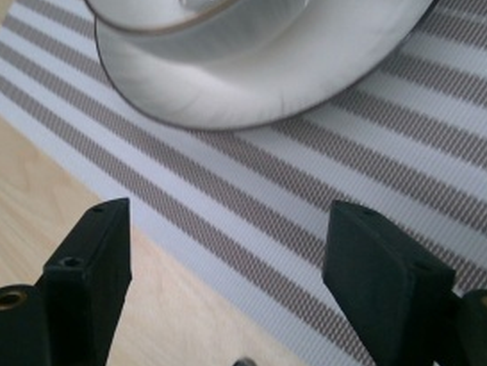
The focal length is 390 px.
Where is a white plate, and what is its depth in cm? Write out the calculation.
Location: (250, 90)
Opposite edges: (114, 83), (405, 36)
Size in pixels = √((405 - 114)² + (83 - 36)²) = 295 px
Physical size ≈ 13.6 cm
Depth = focal length · physical size / size in pixels = 390 · 13.6 / 295 = 18.0 cm
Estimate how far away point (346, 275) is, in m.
0.090
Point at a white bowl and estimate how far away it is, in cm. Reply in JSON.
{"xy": [195, 24], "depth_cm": 13.7}
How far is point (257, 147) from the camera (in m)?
0.195
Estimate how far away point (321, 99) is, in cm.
15.6
